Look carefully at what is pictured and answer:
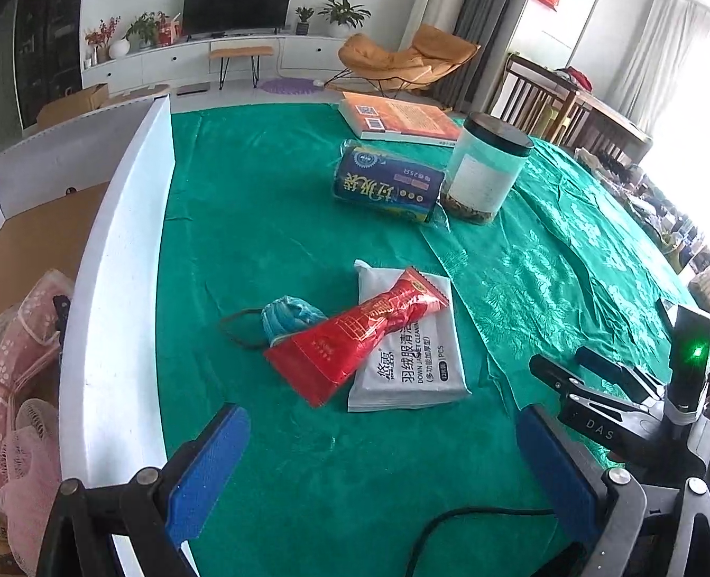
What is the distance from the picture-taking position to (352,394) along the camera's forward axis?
0.680 ft

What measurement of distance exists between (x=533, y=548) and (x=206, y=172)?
0.500 metres

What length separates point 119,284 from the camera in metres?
0.155

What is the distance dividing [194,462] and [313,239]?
25.6cm

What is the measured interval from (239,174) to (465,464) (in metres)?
0.381

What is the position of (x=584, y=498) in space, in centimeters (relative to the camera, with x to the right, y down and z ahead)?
(5.6, 5.1, 5.3)

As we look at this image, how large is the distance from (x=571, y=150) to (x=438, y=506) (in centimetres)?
350.5

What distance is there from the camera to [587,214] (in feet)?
1.648

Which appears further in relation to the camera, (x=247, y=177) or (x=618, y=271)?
(x=618, y=271)

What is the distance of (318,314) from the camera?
0.224m

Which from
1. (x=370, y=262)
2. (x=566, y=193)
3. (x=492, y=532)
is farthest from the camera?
(x=566, y=193)

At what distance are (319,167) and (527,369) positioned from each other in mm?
334

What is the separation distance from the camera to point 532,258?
0.359 m

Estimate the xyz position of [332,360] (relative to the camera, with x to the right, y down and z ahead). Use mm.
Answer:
(-13, 40, 181)

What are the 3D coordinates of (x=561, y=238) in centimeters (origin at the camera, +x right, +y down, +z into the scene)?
(30.0, -8.0, 40.7)

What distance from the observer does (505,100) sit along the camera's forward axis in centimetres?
208.0

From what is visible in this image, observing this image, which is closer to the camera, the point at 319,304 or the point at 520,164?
the point at 319,304

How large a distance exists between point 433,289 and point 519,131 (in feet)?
0.826

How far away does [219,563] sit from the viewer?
0.127 m

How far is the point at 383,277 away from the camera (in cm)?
26.4

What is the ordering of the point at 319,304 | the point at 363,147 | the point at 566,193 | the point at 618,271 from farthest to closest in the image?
the point at 566,193 → the point at 618,271 → the point at 363,147 → the point at 319,304

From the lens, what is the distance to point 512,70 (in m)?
1.910

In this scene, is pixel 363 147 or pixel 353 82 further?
pixel 353 82
